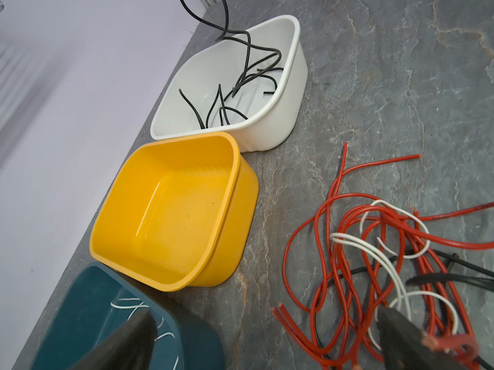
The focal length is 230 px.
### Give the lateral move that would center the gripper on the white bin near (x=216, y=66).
I'd say 2.9 inches to the left.

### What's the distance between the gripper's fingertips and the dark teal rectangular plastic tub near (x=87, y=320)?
The gap is 13.3 inches.

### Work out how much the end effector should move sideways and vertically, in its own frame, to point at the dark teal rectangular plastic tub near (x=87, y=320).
It's 9.3 inches to the left and 7.6 inches down.

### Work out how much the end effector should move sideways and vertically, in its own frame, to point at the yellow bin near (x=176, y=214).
In the gripper's own frame, pointing the fingers straight at the yellow bin near (x=176, y=214) calls for a shift of 5.0 inches to the left and 3.6 inches down.

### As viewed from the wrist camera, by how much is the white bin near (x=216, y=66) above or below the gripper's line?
Looks like 3.8 inches up.

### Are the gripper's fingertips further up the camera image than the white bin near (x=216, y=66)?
No.

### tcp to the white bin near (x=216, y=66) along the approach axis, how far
Approximately 14.9 inches.

